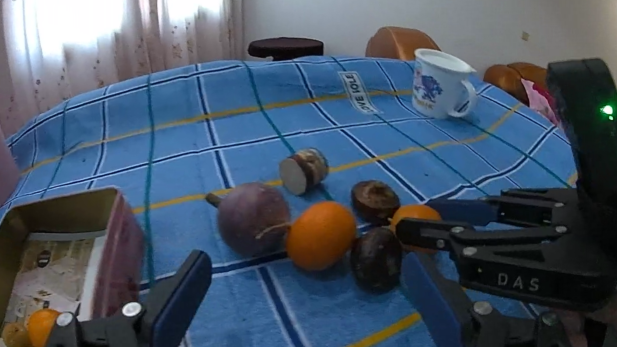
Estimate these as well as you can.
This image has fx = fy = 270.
Tell me the width of the orange at pixel (323,233) in the real world. (Unit: centimetres) Roughly is fine.
Answer:
The breadth of the orange at pixel (323,233) is about 5 centimeters.
If I'm looking through this camera, how far away is the orange at pixel (323,233)? (Unit: centimetres) Roughly is fine.
Answer:
The estimated depth of the orange at pixel (323,233) from the camera is 15 centimeters.
For this image, determine the depth of the dark wrinkled fruit at pixel (376,253). (Unit: centimetres) Roughly is fine.
Answer:
The dark wrinkled fruit at pixel (376,253) lies at roughly 15 centimeters from the camera.
